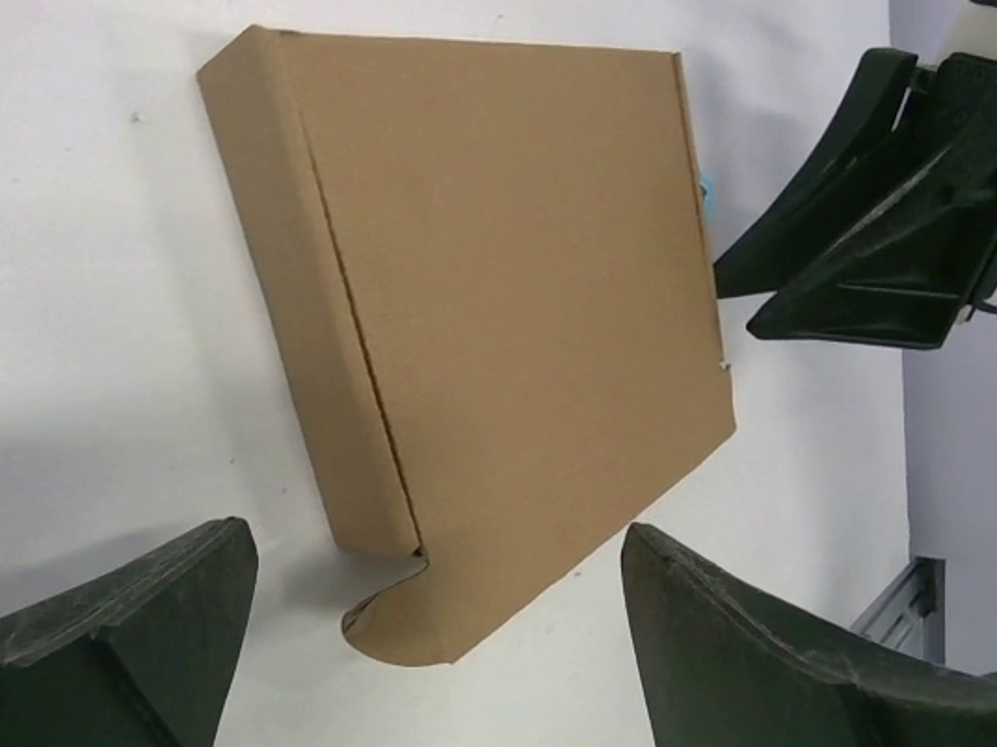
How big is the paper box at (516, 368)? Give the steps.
Physical size ≈ 16.2 cm
Edge pixels: (430, 39), (570, 571)
Size in the image = √((570 - 430)² + (571 - 39)²) = 550 px
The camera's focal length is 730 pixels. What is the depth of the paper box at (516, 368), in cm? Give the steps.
Distance = focal length × physical size / size in the image = 730 × 16.2 / 550 = 21.5 cm
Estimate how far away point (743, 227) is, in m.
0.412
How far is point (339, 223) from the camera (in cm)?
17.4
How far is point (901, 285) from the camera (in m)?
0.301
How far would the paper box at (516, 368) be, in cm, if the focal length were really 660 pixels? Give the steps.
Distance = focal length × physical size / size in the image = 660 × 16.2 / 550 = 19.4 cm
